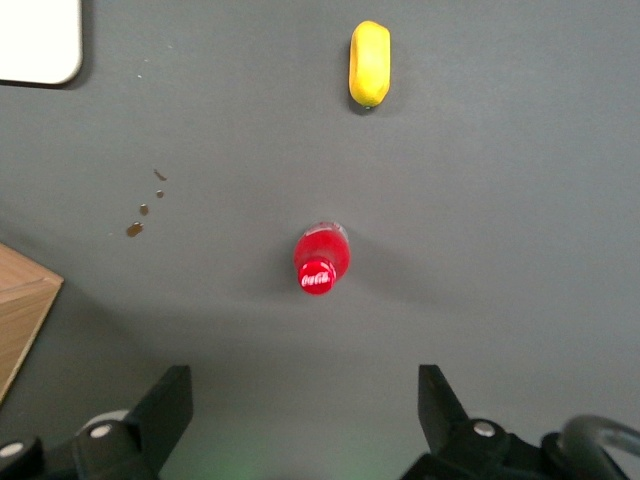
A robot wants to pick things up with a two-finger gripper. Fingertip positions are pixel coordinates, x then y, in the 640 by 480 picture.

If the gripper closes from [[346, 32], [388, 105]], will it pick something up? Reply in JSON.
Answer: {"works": true}

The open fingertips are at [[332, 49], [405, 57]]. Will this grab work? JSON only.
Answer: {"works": true}

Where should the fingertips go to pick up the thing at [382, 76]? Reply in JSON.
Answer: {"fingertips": [[340, 67], [397, 69]]}

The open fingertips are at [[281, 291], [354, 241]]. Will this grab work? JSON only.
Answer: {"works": true}

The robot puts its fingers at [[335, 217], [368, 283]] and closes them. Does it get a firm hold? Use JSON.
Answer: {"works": false, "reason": "misses"}

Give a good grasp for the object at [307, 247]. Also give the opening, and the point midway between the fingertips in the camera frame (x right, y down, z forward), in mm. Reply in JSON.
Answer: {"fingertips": [[302, 230], [343, 294]], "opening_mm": 61, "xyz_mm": [-1, 18, 305]}

